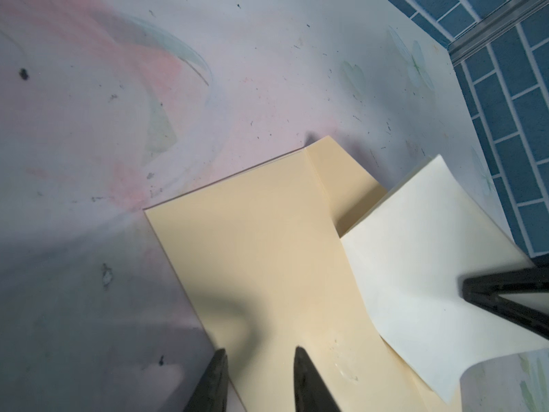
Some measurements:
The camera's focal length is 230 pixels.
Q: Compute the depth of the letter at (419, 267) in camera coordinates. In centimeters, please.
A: 15.4 cm
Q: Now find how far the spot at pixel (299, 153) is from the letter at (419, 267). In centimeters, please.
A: 10.4 cm
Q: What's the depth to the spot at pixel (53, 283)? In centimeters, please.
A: 7.0 cm
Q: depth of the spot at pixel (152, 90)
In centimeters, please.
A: 11.1 cm
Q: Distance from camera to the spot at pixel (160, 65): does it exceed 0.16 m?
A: no
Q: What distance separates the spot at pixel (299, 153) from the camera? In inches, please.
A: 6.3 in
